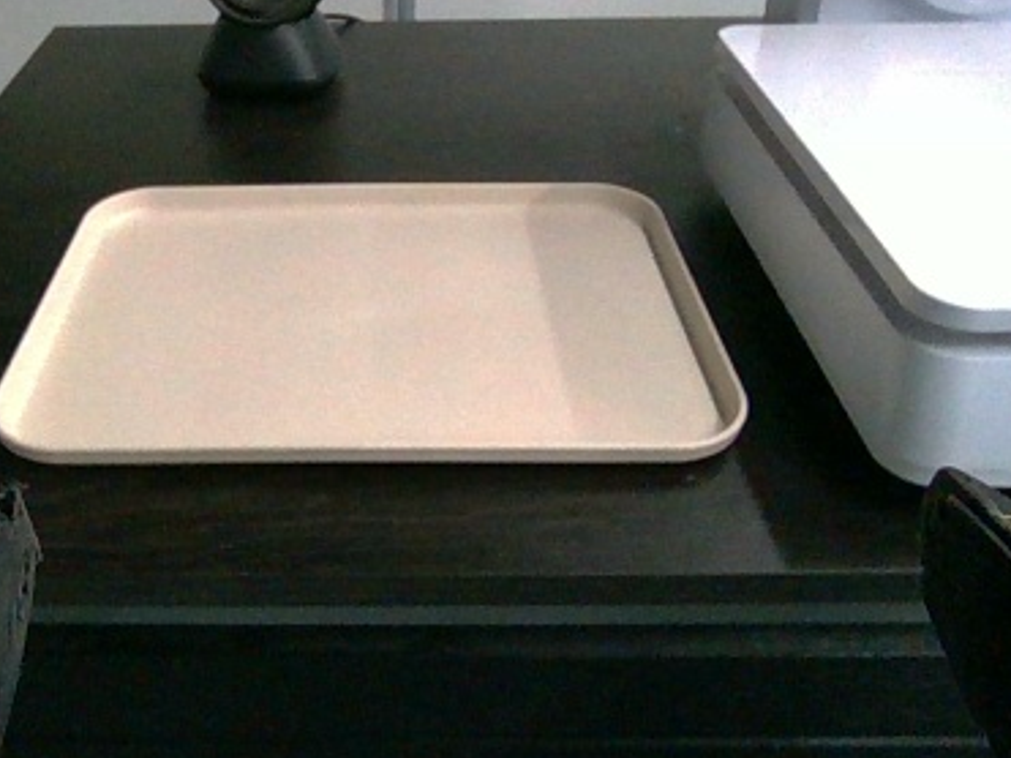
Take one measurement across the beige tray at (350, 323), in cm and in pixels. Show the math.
True span ≈ 30.2 cm
Opposite edges: (30, 325), (709, 321)
Span in pixels = sqrt((709 - 30)^2 + (325 - 321)^2) = 679 px
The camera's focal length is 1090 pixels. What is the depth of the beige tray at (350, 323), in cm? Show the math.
Distance from the camera = focal length * true span / span in pixels = 1090 * 30.2 / 679 = 48.5 cm
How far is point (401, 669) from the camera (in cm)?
38.1
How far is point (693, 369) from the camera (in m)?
0.466
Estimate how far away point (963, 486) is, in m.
0.094
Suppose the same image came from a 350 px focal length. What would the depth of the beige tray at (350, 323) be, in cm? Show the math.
Distance from the camera = focal length * true span / span in pixels = 350 * 30.2 / 679 = 15.6 cm
